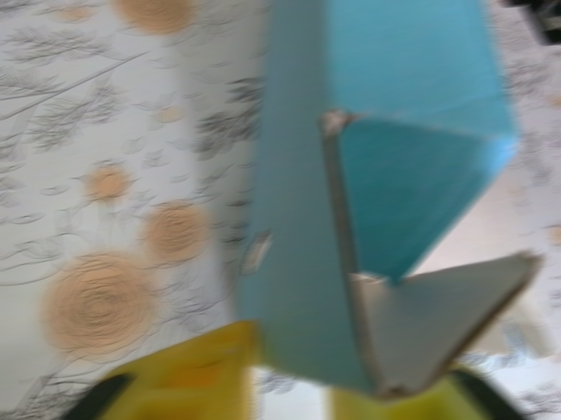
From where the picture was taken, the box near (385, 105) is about 6 cm away.
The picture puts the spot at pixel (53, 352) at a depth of 13 cm.
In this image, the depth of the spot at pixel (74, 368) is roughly 13 cm.
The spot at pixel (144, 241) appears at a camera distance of 15 cm.
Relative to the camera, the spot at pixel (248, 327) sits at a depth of 9 cm.
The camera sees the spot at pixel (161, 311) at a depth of 14 cm.
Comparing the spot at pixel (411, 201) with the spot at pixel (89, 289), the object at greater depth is the spot at pixel (89, 289).
